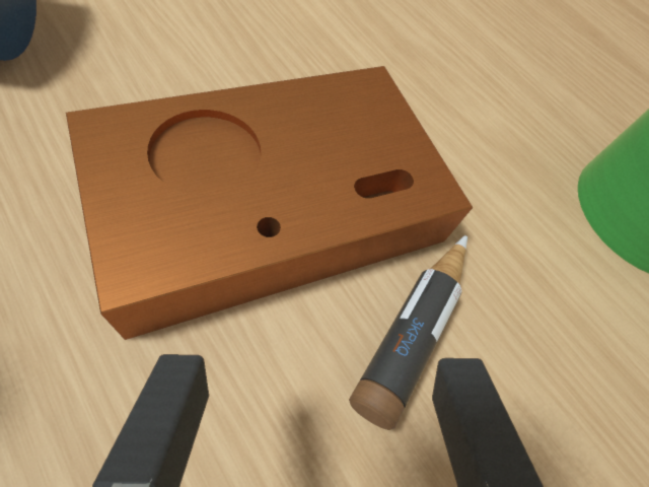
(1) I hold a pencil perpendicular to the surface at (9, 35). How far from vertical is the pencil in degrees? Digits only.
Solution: 90
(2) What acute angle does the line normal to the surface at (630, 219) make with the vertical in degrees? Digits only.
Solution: 90
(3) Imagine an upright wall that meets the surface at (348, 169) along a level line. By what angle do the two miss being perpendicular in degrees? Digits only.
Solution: 0
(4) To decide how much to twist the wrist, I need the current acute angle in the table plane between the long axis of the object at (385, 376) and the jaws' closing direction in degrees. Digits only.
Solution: 58
